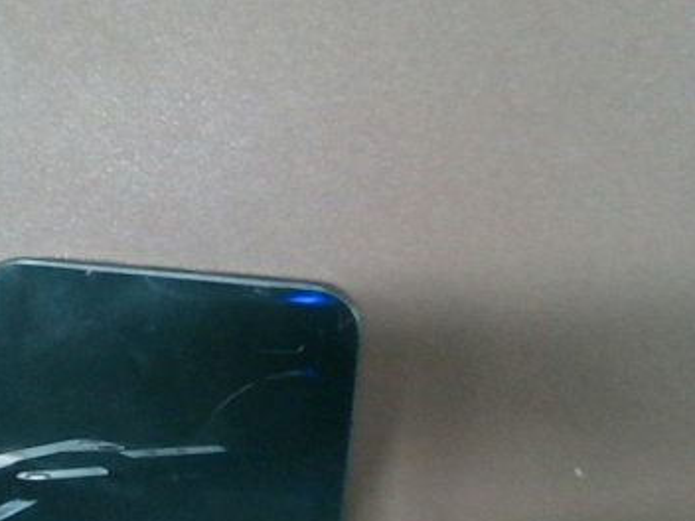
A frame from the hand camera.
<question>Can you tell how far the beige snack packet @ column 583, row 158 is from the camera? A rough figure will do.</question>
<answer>I can't answer that: there isn't a beige snack packet in the photo.</answer>
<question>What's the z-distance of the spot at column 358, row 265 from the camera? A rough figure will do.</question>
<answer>Roughly 15 cm.</answer>
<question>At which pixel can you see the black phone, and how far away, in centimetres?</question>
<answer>column 166, row 462, 14 cm</answer>
